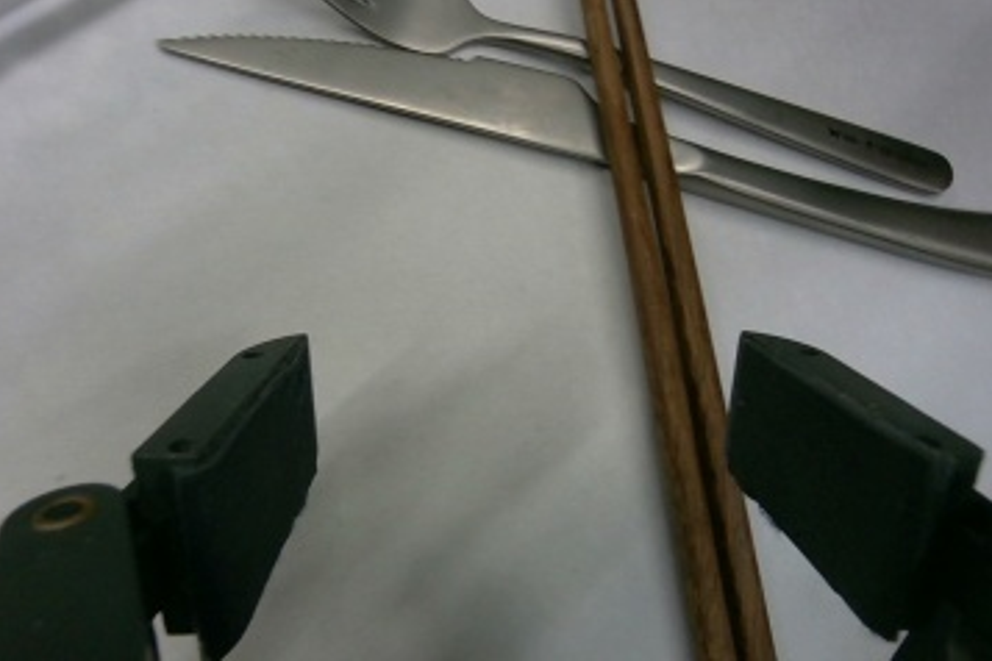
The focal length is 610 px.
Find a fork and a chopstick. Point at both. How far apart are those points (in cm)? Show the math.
Fork: at (832, 140), depth ≈ 15.5 cm
Chopstick: at (726, 601), depth ≈ 12.3 cm
Offset across the image ≈ 11.3 cm
Depth offset = 15.5 - 12.3 = 3.2 cm
Total distance = √(offset across the image² + depth offset²) = √(11.3² + 3.2²) = 11.7 cm
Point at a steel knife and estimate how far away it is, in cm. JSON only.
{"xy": [490, 98], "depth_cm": 14.4}
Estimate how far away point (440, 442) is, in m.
0.127
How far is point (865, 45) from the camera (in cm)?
17.0
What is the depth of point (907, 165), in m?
0.158
